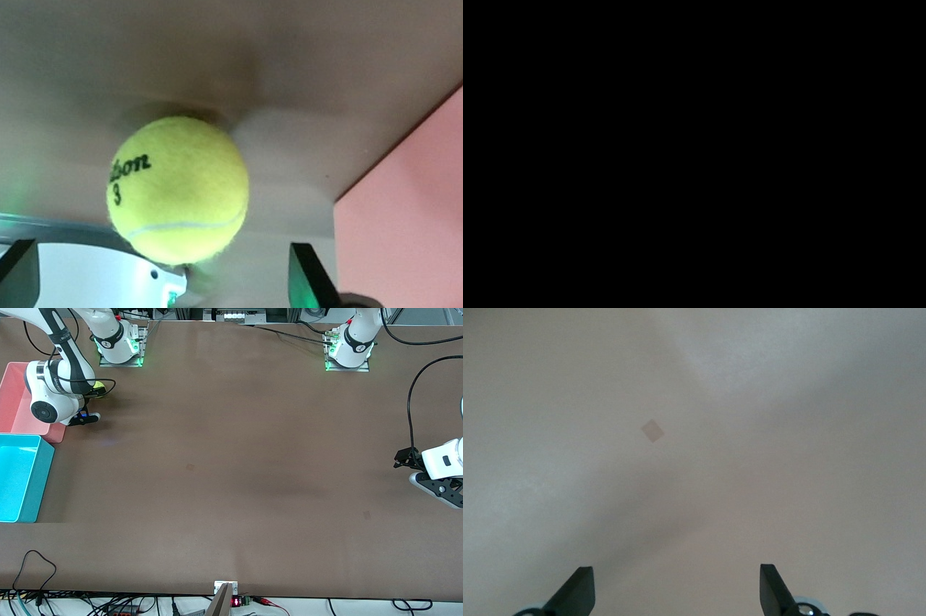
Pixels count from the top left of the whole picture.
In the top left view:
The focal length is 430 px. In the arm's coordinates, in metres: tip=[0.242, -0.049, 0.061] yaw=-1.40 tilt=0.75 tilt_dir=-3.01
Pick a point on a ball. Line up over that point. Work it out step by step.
Ball: pixel (177, 188)
Spot straight below the gripper: (170, 214)
Offset right in the image ~ 0.003 m
Offset up in the image ~ 0.006 m
Image right, in the arm's axes = (cos(yaw), sin(yaw)) = (cos(-1.40), sin(-1.40)) = (0.170, -0.985)
Image up, in the arm's axes = (-sin(yaw), cos(yaw)) = (0.985, 0.170)
Move = offset right * image right + offset up * image up = 0.003 * (0.170, -0.985) + 0.006 * (0.985, 0.170) = (0.006, -0.002) m
Target = tip + move = (0.242, -0.049) + (0.006, -0.002) = (0.248, -0.051) m
Length of the move = sqrt(0.006**2 + (-0.002)**2) = 0.006 m
Lined up already (within 0.02 m)? 0.006 < 0.02, so yes
